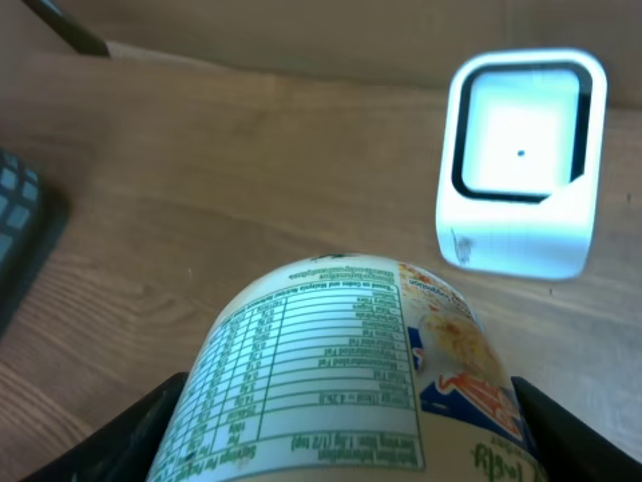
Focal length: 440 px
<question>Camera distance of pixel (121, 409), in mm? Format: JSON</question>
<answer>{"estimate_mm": 378}</answer>
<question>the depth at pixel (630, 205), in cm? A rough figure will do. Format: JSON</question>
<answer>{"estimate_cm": 28}</answer>
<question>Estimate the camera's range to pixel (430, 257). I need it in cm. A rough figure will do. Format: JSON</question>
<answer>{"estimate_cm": 32}</answer>
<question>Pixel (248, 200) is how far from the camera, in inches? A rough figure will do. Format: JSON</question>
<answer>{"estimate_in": 16}</answer>
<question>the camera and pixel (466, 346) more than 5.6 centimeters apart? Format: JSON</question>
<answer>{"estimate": true}</answer>
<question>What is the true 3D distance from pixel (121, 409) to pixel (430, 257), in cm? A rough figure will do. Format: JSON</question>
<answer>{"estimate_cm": 29}</answer>
